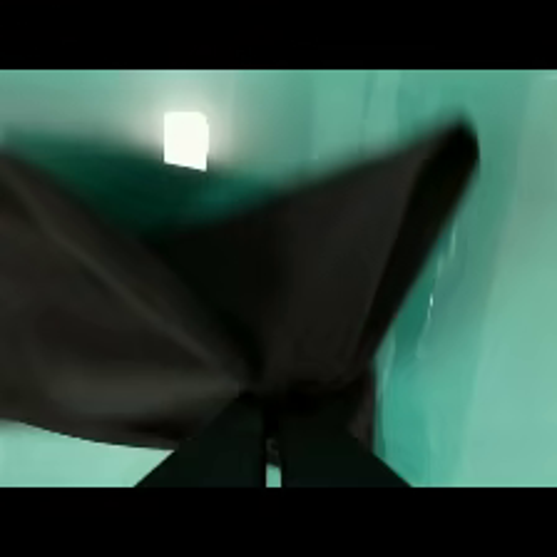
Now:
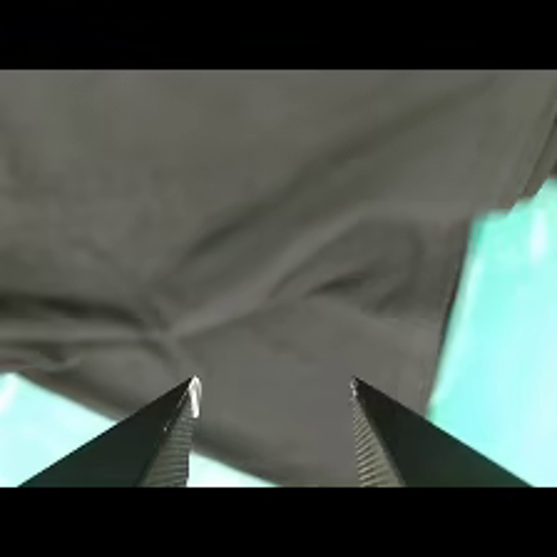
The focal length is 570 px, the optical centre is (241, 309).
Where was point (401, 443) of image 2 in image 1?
on the gripper
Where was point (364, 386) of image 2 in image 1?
on the gripper
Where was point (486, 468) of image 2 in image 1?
on the gripper
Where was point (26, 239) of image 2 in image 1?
out of view
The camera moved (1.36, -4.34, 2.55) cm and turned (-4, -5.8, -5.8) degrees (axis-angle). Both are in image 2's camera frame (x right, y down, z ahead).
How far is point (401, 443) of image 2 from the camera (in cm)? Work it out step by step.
Same point in image 1: it moves with the camera, so can't triangulate
Depth by eye ≈ 11.9 cm
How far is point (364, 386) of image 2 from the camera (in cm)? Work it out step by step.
Same point in image 1: it moves with the camera, so can't triangulate
Depth by eye ≈ 15.6 cm
